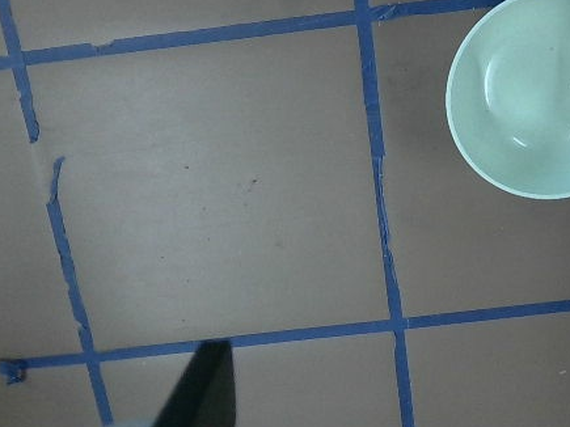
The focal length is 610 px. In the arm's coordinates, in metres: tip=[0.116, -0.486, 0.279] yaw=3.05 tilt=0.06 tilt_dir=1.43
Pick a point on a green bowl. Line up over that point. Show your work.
Green bowl: at (553, 91)
Going straight down, the gripper lands at: (387, 141)
Error right in the picture ~ 0.118 m
Error up in the picture ~ 0.035 m
Picture right, in the arm's axes = (cos(yaw), sin(yaw)) = (cos(3.05), sin(3.05)) = (-0.996, 0.091)
Picture up, in the arm's axes = (-sin(yaw), cos(yaw)) = (-0.091, -0.996)
Move = error right * picture right + error up * picture up = 0.118 * (-0.996, 0.091) + 0.035 * (-0.091, -0.996) = (-0.121, -0.024) m
Target = tip + move = (0.116, -0.486) + (-0.121, -0.024) = (-0.005, -0.510) m
Length of the move = sqrt((-0.121)**2 + (-0.024)**2) = 0.123 m
Already lined up (within 0.02 m)? 0.123 >= 0.02, so no
